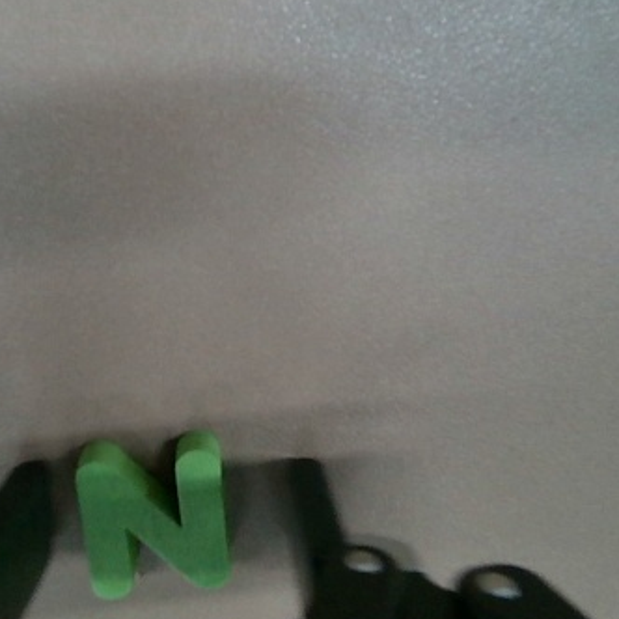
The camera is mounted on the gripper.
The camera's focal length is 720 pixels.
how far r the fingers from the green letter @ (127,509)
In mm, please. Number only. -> 20
